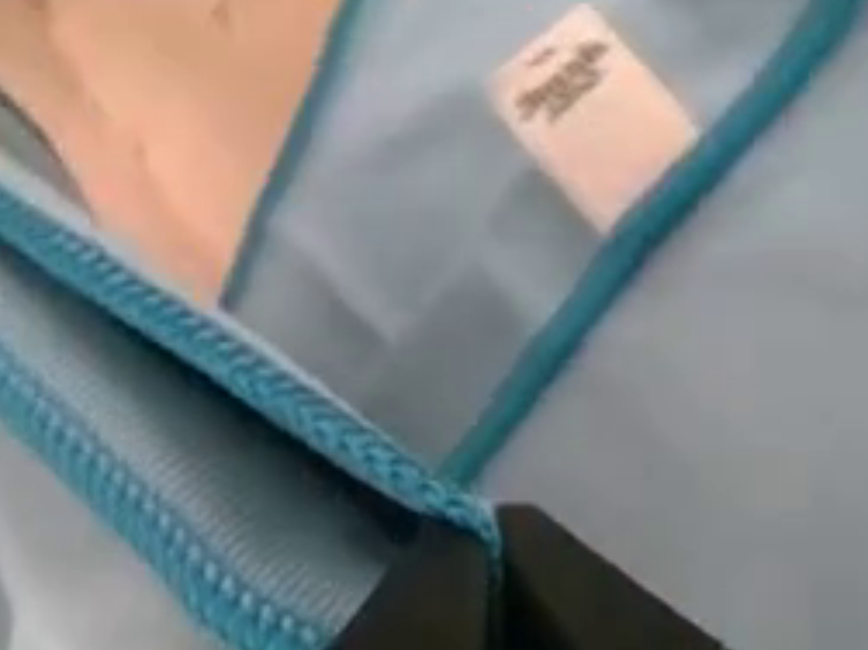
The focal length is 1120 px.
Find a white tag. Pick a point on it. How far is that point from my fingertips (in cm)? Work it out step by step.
Where the fingertips would meet: at (478, 553), depth ≈ 10.9 cm
White tag: at (599, 126), depth ≈ 19.1 cm
Ahead = object depth - fingertip depth = 19.1 - 10.9 = 8.2 cm
Right of the fingertips ≈ 2.9 cm
Down from the fingertips ≈ -5.9 cm
Straight-line distance = sqrt(ahead^2 + right^2 + down^2) = sqrt(8.2^2 + 2.9^2 + (-5.9)^2) = 10.5 cm
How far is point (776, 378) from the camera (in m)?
0.166
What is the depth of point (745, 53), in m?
0.173
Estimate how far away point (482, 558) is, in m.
0.093
